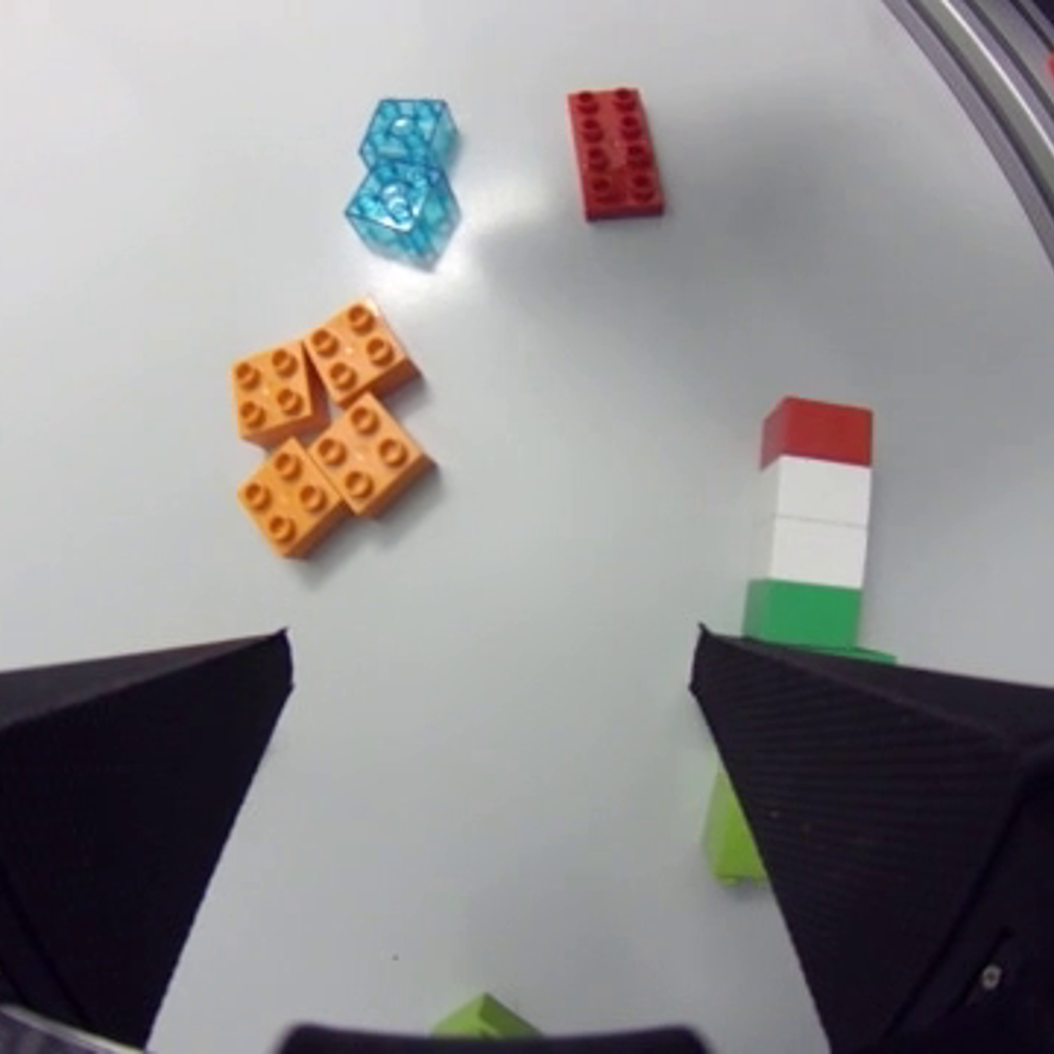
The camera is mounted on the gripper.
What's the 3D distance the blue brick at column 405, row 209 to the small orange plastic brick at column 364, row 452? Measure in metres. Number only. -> 0.097
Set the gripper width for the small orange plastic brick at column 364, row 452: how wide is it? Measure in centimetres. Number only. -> 3.5
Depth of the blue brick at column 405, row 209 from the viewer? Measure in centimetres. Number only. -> 24.2
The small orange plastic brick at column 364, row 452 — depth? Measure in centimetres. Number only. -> 22.7
